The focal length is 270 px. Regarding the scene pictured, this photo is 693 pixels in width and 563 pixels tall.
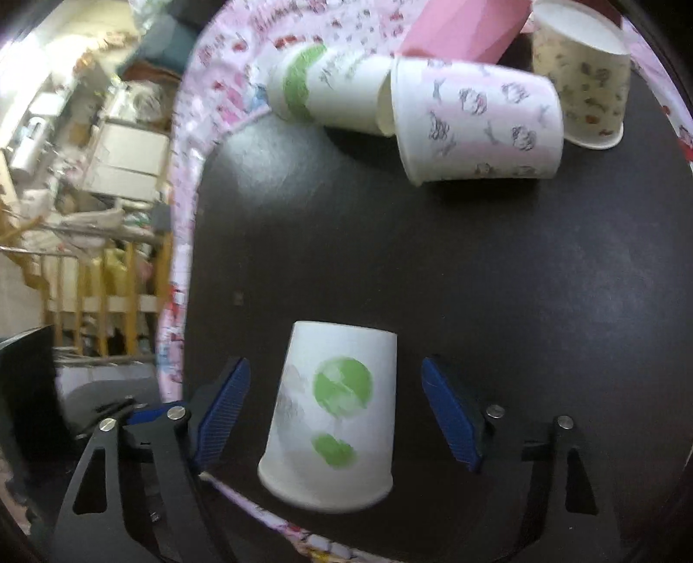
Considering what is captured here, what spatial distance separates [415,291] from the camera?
14.2cm

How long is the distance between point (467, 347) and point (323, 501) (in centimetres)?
10.0

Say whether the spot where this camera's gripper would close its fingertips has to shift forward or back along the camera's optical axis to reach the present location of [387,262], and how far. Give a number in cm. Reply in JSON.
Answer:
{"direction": "forward", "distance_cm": 2.3}

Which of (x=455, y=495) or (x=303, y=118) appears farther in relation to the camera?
(x=303, y=118)

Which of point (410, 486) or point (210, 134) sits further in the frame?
point (210, 134)

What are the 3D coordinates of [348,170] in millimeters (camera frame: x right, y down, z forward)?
(9, -80, 169)

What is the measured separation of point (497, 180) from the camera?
116mm

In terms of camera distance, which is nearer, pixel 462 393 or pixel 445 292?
pixel 462 393

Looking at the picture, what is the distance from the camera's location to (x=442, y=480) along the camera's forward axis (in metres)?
0.120

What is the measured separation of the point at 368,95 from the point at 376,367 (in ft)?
0.446

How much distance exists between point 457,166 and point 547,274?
0.069 metres

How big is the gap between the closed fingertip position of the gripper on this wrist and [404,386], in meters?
0.044

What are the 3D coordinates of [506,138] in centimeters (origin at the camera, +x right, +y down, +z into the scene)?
(6.6, -5.8, 7.6)

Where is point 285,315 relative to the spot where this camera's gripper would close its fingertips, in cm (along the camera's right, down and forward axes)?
(-3.9, -1.6, 6.6)

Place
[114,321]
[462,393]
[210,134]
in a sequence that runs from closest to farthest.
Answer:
[462,393] < [210,134] < [114,321]

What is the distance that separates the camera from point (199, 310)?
0.895ft

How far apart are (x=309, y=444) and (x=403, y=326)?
81 mm

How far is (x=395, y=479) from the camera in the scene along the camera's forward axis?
137 mm

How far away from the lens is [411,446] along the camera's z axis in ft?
0.439

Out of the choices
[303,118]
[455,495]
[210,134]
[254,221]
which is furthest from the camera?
[210,134]

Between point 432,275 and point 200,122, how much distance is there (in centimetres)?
38.5

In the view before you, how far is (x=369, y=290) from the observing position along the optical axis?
157 mm

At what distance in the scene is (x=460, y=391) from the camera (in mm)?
82

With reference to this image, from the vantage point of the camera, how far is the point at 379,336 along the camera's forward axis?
114 millimetres

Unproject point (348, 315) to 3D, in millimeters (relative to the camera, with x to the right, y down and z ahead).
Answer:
(8, 17, 165)

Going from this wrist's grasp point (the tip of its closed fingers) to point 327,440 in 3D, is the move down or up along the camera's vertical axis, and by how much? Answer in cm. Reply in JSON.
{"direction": "down", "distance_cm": 2.4}

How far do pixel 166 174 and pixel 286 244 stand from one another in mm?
2608
